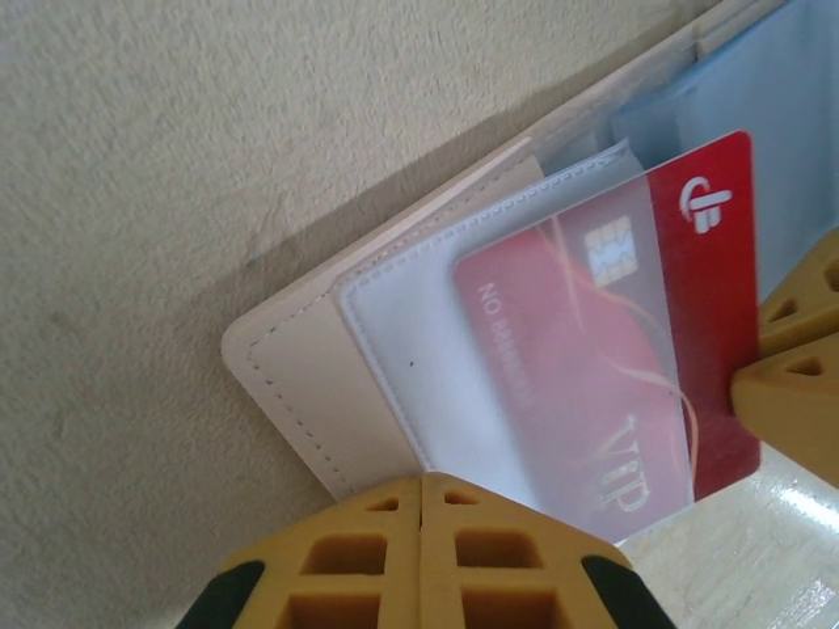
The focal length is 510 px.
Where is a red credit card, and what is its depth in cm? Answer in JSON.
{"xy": [612, 311], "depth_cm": 9.2}
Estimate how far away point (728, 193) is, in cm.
8.6
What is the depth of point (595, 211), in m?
0.083
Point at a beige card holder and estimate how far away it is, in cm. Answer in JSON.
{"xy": [292, 353], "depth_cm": 7.8}
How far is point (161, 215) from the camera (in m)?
0.067
